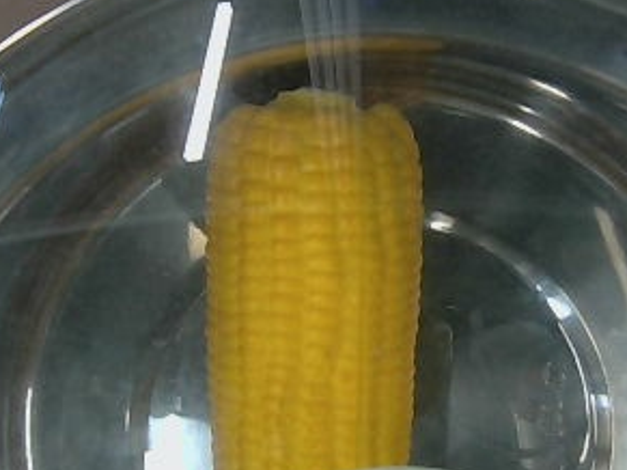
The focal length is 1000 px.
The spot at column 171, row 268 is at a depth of 0.270 m.
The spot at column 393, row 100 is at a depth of 0.227 m.
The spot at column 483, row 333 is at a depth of 0.285 m.
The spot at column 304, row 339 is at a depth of 0.223 m.
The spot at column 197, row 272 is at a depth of 0.275 m.
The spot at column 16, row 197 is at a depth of 0.217 m.
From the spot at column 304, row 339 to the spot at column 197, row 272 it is 0.062 m.
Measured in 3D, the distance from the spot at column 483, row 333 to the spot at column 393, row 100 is 0.089 m.
